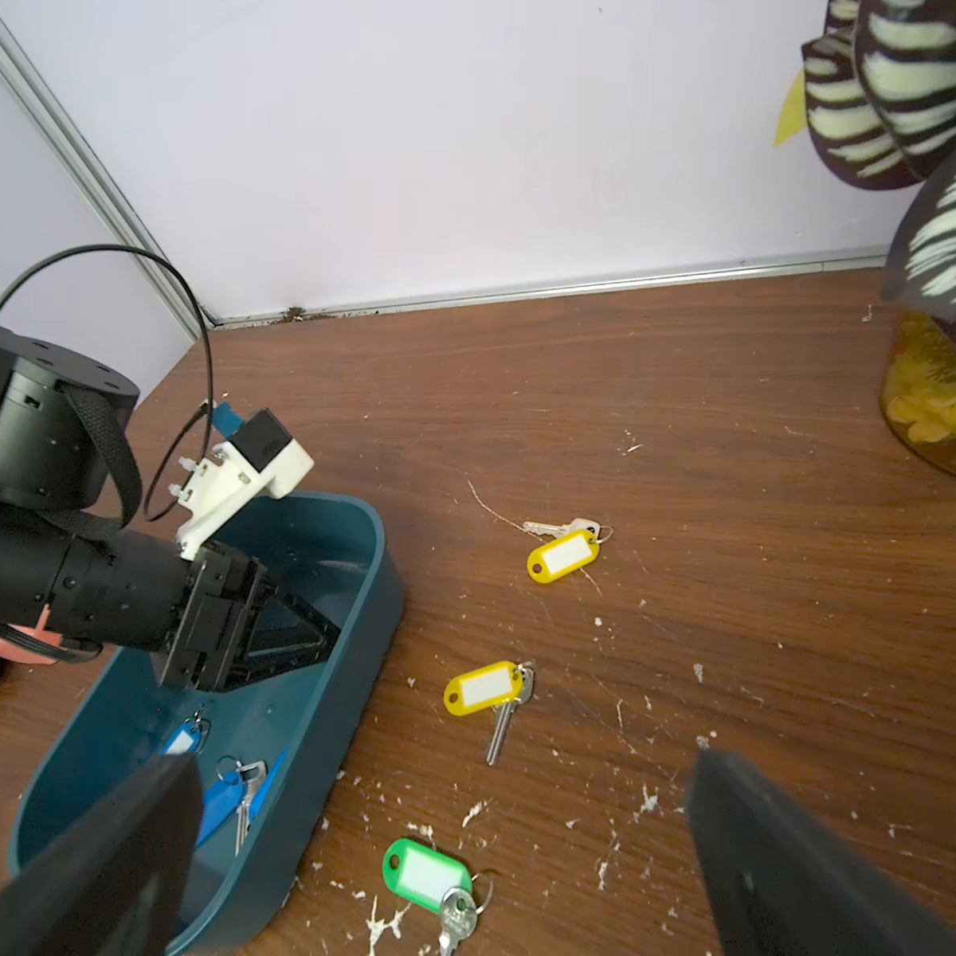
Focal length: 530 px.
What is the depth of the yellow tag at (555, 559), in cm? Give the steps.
Physical span: about 4.9 cm
Edges: (529, 572), (595, 540)
Apparent span = sqrt((595 - 529)^2 + (572 - 540)^2) = 73 px
Distance from the camera = focal length * physical span / apparent span = 530 * 4.9 / 73 = 35.6 cm
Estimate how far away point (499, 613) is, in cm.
35.5
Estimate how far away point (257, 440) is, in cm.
31.5
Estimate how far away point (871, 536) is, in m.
0.30
